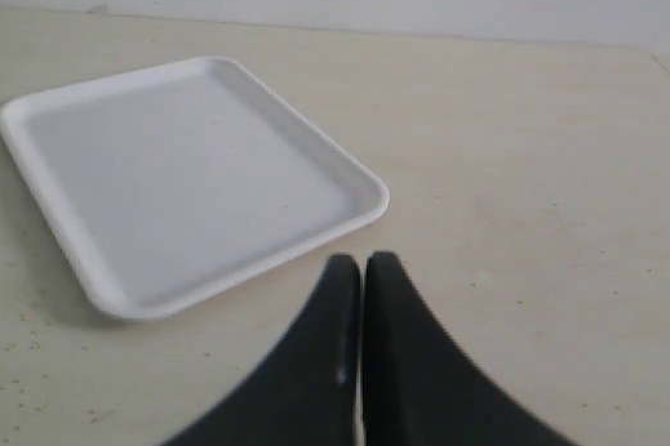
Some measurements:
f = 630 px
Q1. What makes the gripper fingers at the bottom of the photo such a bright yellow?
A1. The gripper fingers are not yellow; they are dark, almost black.

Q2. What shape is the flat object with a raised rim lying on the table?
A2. Rectangular with rounded corners

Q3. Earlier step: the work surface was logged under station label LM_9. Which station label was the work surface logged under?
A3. LM_9

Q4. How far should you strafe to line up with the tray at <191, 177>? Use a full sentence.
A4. The arm's lateral step to align the jaws with the tray at <191, 177> is 4.7 in to the left.

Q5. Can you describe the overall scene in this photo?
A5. A shallow white tray with nothing in it sits on a pale, speckled tabletop. Two dark gripper fingers reach in from the bottom edge, close together. The rest of the tabletop is clear apart from small dark marks.

